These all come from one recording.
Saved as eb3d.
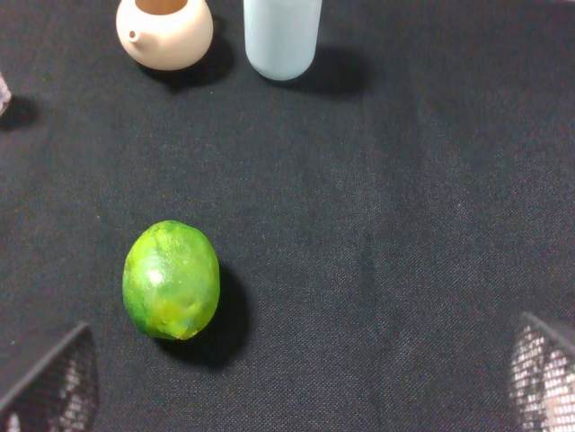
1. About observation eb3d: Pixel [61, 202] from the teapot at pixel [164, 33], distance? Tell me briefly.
Close to 171 mm.
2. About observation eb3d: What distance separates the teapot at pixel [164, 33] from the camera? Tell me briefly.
Around 481 mm.
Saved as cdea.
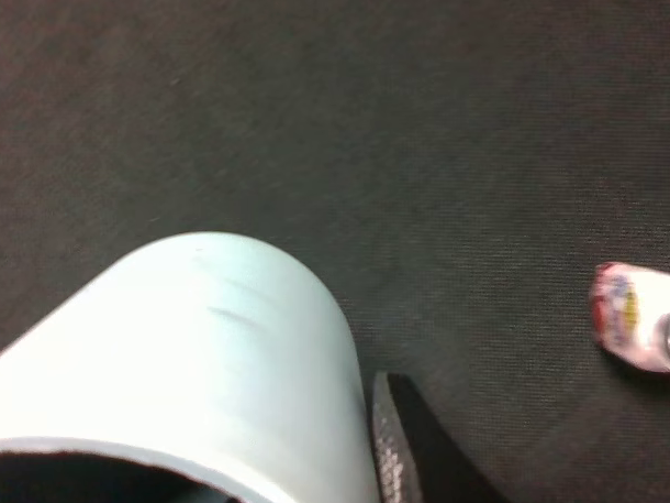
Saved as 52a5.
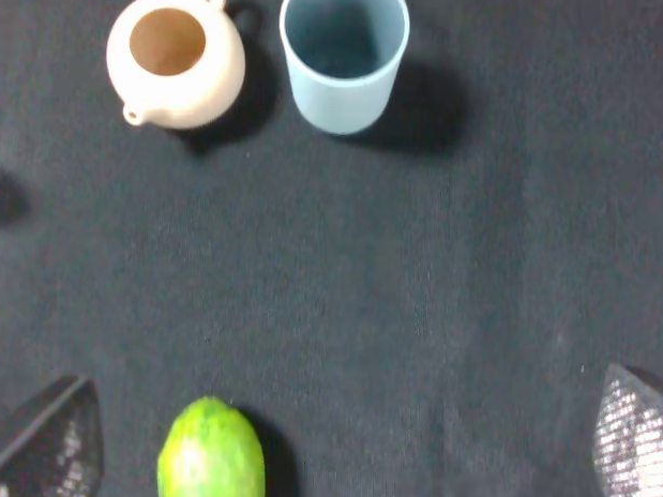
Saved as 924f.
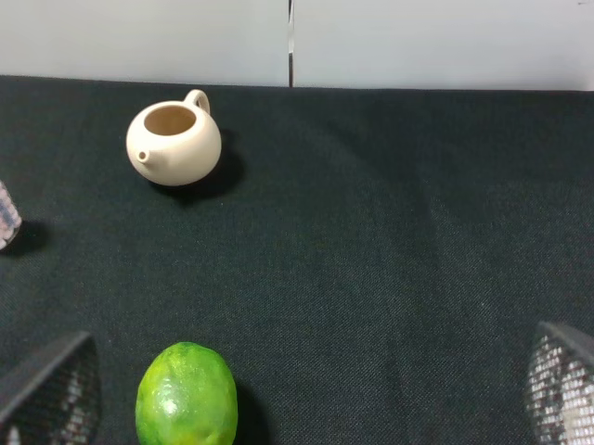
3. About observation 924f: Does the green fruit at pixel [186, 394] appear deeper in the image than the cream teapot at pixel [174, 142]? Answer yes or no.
no
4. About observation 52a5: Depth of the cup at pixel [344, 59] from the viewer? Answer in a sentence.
The camera is 462 mm from the cup at pixel [344, 59].
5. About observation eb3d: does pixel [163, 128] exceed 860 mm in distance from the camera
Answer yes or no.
no
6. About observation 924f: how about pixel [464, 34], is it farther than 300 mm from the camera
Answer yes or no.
yes
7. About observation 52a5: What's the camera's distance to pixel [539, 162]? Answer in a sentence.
It's about 462 mm away.
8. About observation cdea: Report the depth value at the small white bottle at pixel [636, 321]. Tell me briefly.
Around 281 mm.
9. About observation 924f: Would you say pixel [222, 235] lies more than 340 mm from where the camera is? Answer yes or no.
yes
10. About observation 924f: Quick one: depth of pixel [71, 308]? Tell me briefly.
Roughly 448 mm.
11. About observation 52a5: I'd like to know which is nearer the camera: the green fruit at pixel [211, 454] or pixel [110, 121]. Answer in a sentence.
The green fruit at pixel [211, 454] is closer.
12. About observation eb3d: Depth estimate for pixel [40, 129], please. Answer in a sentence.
Pixel [40, 129] sits about 474 mm away.
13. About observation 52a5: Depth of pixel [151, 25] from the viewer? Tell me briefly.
About 422 mm.
